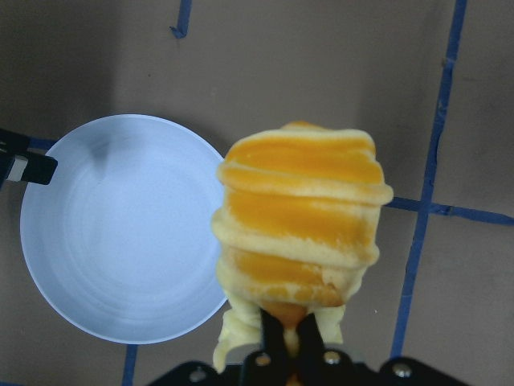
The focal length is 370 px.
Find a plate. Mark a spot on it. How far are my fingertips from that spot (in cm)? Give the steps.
Where the fingertips would meet: pixel (286, 327), depth ≈ 16.0 cm
Plate: pixel (120, 245), depth ≈ 34.8 cm
Forward = object depth - fingertip depth = 34.8 - 16.0 = 18.8 cm
Right of the fingertips ≈ -14.0 cm
Down from the fingertips ≈ -0.9 cm
Distance = √(forward² + right² + down²) = √(18.8² + (-14.0)² + (-0.9)²) = 23.5 cm
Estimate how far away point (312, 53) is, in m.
0.337
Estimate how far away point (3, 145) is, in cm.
29.7
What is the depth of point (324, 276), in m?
0.129
